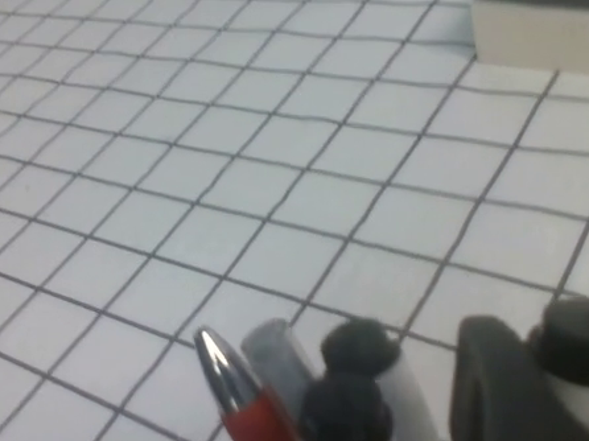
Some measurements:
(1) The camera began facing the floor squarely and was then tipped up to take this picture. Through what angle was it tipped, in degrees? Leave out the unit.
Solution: 50
